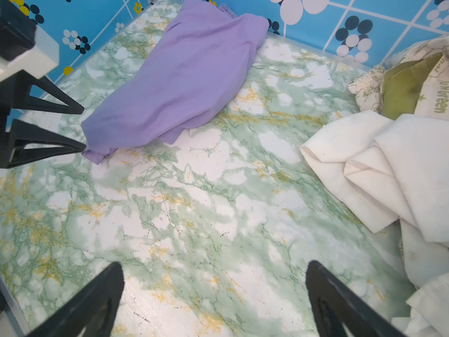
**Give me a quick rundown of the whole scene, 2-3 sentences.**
A green and white marbled surface fills most of the view, with a purple cloth lying toward the upper left and cream-white fabric bunched along the right side. A blue patterned surface with dots runs along the top. Dark gripper fingers show at the bottom, and another black gripper reaches in from the left.

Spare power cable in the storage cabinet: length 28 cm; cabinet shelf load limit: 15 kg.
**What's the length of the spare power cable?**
The spare power cable is 28 cm long.

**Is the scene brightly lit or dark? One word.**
Bright

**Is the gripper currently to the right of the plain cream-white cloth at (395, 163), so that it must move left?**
No.

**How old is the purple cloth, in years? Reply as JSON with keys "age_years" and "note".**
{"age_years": null, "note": "can't tell the cloth's age from a photo"}

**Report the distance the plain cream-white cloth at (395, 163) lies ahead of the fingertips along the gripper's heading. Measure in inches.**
6.4 inches.

